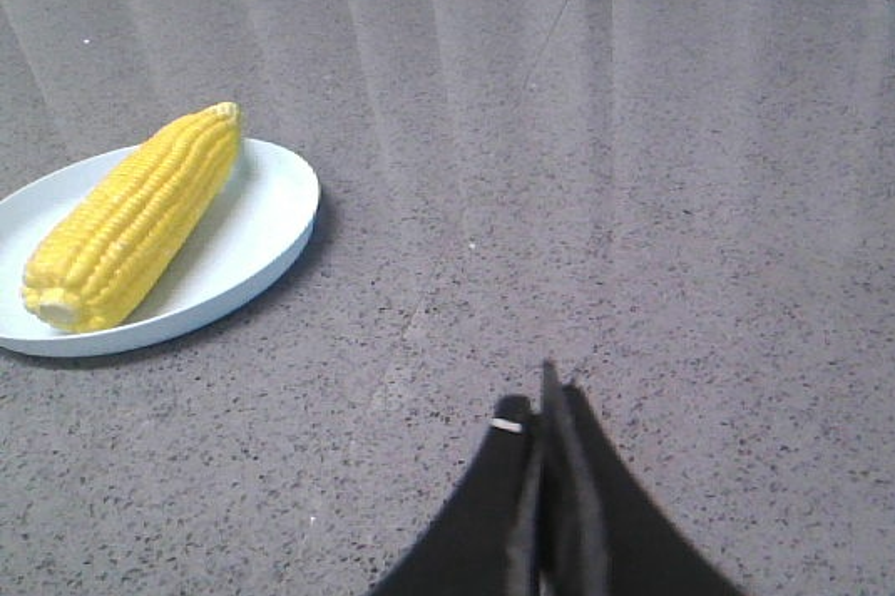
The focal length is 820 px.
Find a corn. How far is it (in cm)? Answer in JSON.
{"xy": [102, 258], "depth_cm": 36.8}
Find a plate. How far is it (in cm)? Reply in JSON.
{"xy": [255, 231], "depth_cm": 44.7}
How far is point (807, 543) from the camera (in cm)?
27.5
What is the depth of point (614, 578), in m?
0.070
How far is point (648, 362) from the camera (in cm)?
35.0
